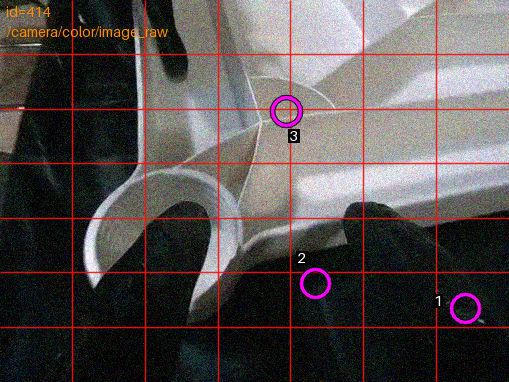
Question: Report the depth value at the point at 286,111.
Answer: 0.176 m

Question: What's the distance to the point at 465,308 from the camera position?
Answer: 0.061 m

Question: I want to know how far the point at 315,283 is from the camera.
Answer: 0.138 m

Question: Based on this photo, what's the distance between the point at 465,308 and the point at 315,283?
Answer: 0.080 m

